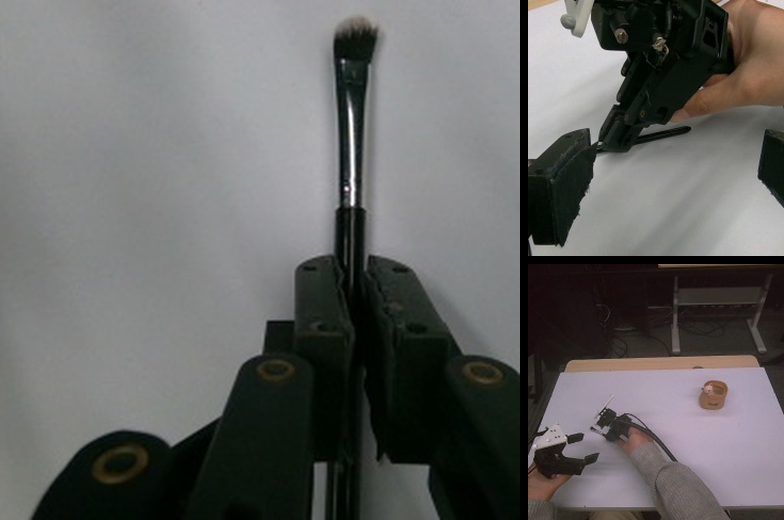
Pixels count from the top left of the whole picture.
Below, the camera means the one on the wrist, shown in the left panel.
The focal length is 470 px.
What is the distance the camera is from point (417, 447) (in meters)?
0.072

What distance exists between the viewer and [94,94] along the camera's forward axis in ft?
0.457

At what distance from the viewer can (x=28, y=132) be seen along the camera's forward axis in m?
0.140

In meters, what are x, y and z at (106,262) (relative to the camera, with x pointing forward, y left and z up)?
(0.127, 0.040, -0.001)

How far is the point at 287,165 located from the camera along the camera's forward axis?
12.5cm

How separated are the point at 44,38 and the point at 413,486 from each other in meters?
0.156

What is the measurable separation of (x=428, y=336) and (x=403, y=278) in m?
0.020

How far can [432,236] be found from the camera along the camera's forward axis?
11.4 centimetres

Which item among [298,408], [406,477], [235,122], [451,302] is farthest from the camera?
[235,122]

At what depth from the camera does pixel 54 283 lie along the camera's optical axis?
0.128 meters

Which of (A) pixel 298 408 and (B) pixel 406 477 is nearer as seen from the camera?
(A) pixel 298 408

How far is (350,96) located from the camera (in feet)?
0.407

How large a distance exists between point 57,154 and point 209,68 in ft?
0.161

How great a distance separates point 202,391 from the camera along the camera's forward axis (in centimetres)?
11.5

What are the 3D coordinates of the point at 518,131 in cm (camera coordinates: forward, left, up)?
(11.7, -6.7, 3.4)

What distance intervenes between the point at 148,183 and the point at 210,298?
37mm

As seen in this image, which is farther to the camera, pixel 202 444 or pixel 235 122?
pixel 235 122

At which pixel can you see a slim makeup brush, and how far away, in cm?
(347, 163), 12.0 cm
